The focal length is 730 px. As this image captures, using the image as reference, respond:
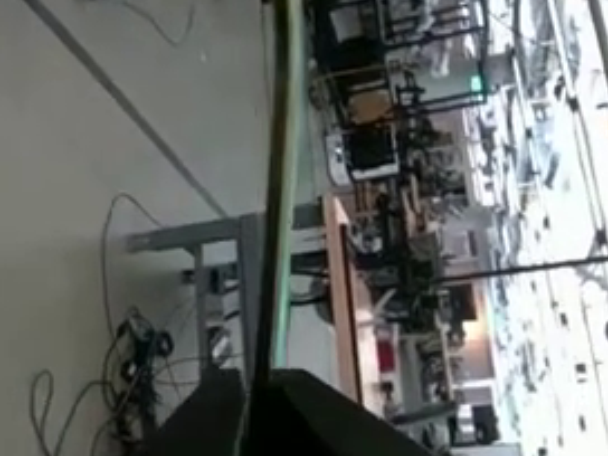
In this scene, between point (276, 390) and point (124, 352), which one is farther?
point (124, 352)

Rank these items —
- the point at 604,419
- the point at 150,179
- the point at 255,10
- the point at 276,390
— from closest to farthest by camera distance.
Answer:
the point at 276,390, the point at 150,179, the point at 604,419, the point at 255,10

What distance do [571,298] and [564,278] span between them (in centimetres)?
12.6

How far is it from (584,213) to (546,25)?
52.73 inches

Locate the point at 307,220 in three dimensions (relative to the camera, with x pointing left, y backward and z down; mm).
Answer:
(1, -2625, -24)

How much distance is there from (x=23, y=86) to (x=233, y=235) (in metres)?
0.91

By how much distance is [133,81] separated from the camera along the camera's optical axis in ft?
9.93

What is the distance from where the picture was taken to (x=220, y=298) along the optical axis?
9.206ft

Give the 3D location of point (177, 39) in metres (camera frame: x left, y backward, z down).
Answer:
(0.658, -3.695, -0.961)

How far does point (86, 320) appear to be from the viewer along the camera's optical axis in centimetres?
230.9

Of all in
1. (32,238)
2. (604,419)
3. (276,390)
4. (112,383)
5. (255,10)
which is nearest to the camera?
(276,390)

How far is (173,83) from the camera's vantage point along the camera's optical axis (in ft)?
11.53

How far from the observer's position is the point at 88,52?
2.66 meters

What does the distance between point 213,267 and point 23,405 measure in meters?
1.10

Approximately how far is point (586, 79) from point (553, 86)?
21.2 cm

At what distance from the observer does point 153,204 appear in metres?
3.02

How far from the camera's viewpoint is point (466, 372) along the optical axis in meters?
4.54

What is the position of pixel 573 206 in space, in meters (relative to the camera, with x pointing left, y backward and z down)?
(-1.656, -4.875, -0.120)

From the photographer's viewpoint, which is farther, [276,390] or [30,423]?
[30,423]

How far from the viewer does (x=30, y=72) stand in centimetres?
222.3

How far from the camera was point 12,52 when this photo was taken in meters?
2.14

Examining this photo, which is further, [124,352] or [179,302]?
[179,302]

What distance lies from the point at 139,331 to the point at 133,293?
0.15 m
